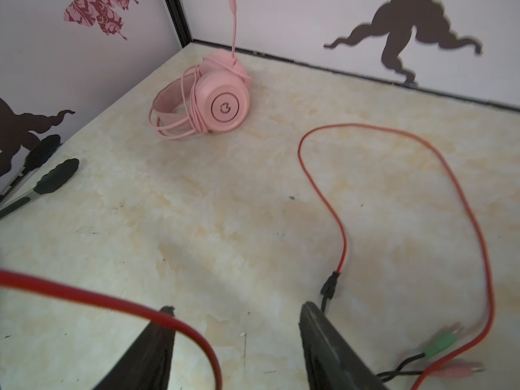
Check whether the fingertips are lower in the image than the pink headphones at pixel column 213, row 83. Yes.
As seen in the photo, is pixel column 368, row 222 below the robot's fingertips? No.
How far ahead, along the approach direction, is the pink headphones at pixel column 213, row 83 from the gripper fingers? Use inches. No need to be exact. Close to 13 inches.
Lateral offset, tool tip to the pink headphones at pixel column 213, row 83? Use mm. Something like 32 millimeters left.
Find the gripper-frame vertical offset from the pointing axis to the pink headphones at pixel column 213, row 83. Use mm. The gripper should go 67 millimeters up.
